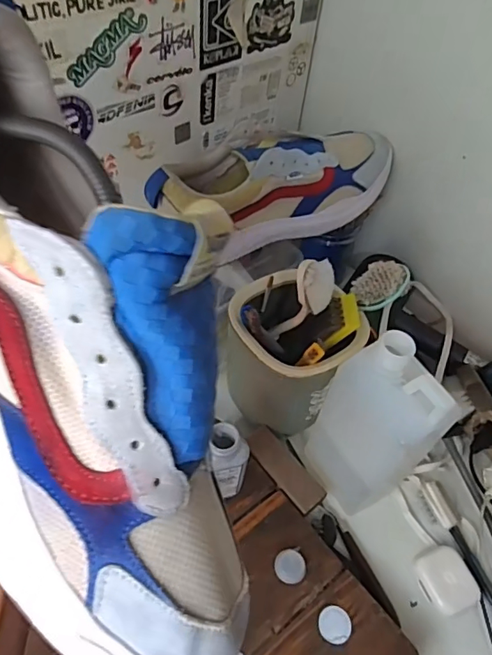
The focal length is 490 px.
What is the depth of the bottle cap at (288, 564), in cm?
43.3
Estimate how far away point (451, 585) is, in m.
0.444
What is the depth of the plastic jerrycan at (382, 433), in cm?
45.2
